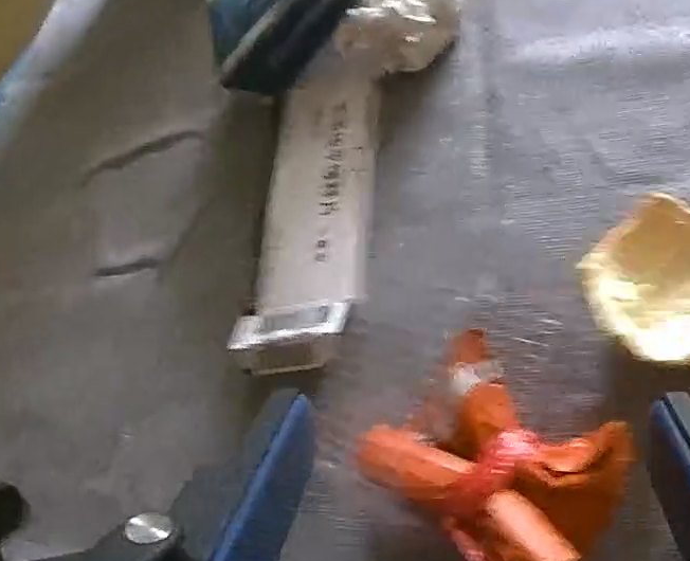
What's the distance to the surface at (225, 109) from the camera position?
About 31.4 cm.
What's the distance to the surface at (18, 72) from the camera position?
About 48.3 cm.
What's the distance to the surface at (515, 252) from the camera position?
About 20.6 cm.
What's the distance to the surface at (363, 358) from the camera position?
About 21.9 cm.
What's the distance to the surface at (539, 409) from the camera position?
About 18.2 cm.
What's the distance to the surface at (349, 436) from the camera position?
About 21.0 cm.
